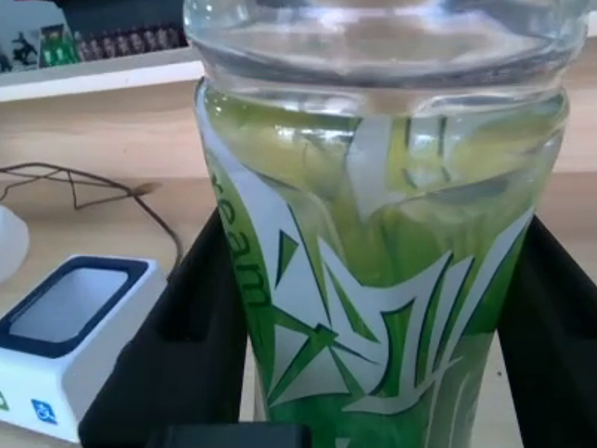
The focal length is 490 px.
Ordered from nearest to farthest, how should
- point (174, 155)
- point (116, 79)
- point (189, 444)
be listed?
point (189, 444)
point (116, 79)
point (174, 155)

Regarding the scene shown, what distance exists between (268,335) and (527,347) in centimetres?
4.9

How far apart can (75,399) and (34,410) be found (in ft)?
0.11

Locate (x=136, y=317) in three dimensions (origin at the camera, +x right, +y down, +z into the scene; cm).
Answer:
(-11.2, 6.5, 35.0)

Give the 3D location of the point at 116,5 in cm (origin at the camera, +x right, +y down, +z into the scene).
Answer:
(-79.9, -97.2, 219.0)

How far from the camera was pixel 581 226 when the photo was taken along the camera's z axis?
16.30 inches

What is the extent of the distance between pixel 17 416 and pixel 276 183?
0.34 m

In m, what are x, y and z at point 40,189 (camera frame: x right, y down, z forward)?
(-0.404, -0.054, 0.796)

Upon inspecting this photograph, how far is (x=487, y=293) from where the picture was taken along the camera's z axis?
3.43 inches

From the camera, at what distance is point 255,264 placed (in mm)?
88

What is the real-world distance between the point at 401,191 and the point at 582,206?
17.64 inches

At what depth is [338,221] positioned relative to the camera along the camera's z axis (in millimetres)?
76

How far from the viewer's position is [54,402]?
1.004 ft

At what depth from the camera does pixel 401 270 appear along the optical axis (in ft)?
0.26

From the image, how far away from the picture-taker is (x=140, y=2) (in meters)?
2.13

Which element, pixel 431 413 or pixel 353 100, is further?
pixel 431 413

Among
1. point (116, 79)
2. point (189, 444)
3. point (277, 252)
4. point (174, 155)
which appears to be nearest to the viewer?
point (189, 444)

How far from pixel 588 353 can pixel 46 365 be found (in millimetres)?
308

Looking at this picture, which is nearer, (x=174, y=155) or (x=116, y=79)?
(x=116, y=79)

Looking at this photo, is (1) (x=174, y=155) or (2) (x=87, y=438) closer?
(2) (x=87, y=438)

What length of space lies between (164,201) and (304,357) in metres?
0.60

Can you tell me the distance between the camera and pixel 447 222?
75 millimetres

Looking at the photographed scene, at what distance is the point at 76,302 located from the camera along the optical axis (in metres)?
0.35
